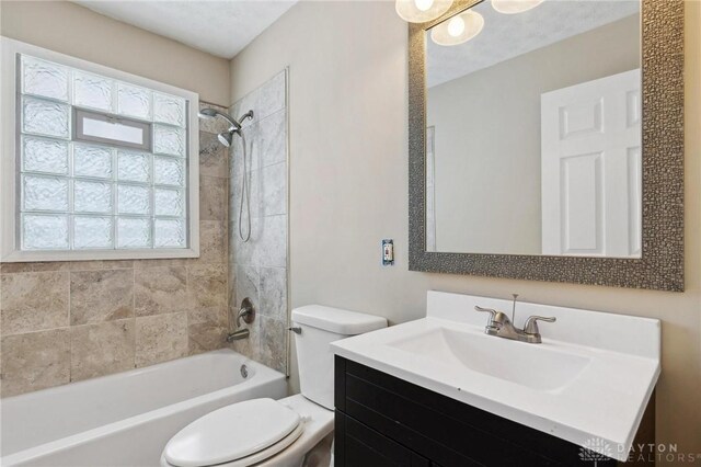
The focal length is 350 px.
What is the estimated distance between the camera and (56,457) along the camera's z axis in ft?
4.35

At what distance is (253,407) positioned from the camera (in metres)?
1.48

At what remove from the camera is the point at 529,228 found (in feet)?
3.67

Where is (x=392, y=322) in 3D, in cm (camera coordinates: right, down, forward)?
(18, 38, 150)

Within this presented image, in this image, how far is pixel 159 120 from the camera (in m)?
2.36

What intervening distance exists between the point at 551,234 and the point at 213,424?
1368 mm

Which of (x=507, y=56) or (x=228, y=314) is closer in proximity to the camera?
(x=507, y=56)

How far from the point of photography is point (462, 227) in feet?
4.20

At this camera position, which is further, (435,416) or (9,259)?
(9,259)

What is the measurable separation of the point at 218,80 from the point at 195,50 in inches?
9.1

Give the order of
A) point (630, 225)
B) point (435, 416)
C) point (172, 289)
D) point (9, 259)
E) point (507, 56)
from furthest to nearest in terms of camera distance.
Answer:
point (172, 289) > point (9, 259) > point (507, 56) > point (630, 225) > point (435, 416)

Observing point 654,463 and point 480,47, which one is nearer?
point 654,463

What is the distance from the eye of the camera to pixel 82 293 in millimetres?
2041

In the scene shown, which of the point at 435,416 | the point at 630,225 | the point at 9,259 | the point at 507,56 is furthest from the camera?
the point at 9,259

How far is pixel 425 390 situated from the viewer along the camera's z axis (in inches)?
31.5

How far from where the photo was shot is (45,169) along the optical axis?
1948 millimetres

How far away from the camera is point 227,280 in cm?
264

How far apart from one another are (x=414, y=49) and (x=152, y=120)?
1.81m

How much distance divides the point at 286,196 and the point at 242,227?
553mm

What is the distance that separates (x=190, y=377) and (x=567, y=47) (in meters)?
2.61

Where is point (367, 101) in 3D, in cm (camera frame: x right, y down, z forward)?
(8, -60, 162)

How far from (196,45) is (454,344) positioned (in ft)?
8.35

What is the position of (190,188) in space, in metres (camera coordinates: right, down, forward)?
(-1.11, -0.31, 2.46)
